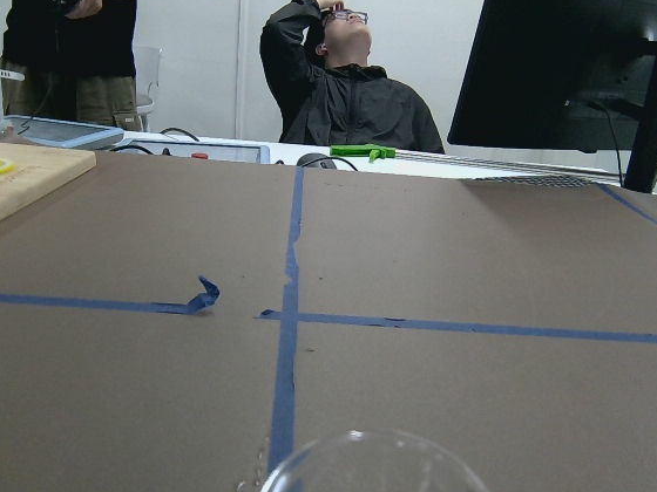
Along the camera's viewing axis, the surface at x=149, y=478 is 20.8 centimeters out.
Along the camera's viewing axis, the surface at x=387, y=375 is 28.8 centimeters out.
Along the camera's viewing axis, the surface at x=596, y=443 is 25.3 centimeters out.
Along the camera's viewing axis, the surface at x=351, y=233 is 48.8 centimeters out.
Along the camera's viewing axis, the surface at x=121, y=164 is 63.1 centimeters out.
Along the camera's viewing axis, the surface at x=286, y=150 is 130.6 centimeters out.
